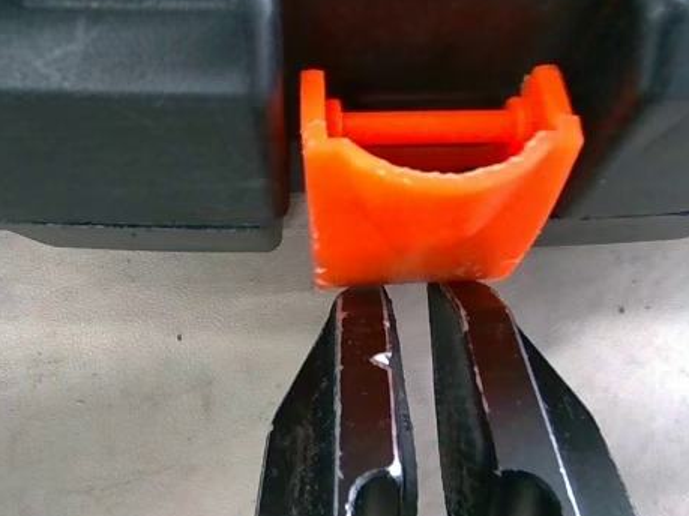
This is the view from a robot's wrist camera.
Q1. Depth estimate for the surface at (x=374, y=108), please. Report lengths in inches.
A1. 3 in

Q2. What depth would a depth sensor at the camera report for the surface at (x=240, y=273), in inches?
A2. 4 in

Q3. Give an estimate of the distance between the surface at (x=263, y=476) and the surface at (x=240, y=273). Report lengths in inches.
A3. 2 in

Q4. I want to know how far the surface at (x=59, y=360) is from the camera. Report lengths in inches.
A4. 4 in

